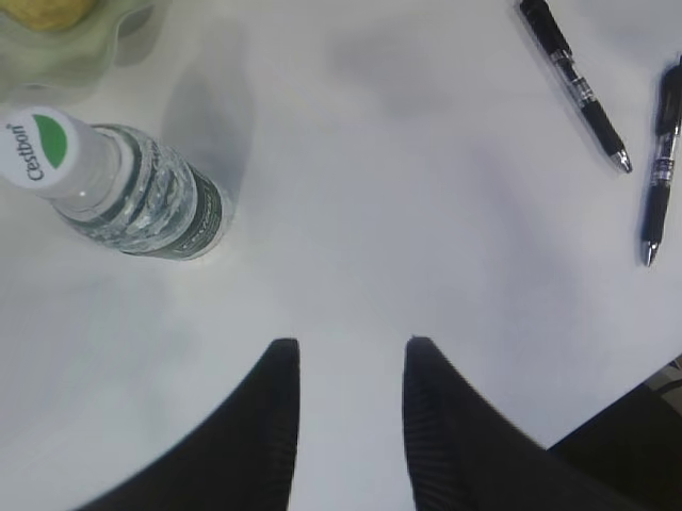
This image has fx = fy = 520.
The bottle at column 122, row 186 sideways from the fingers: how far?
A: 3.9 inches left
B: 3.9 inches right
A: 3.9 inches left
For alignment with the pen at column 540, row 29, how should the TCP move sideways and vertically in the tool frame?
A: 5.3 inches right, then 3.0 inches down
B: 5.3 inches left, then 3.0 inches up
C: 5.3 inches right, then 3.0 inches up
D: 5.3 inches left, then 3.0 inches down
C: 5.3 inches right, then 3.0 inches up
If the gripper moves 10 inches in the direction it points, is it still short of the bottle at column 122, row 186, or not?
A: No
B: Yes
A: No
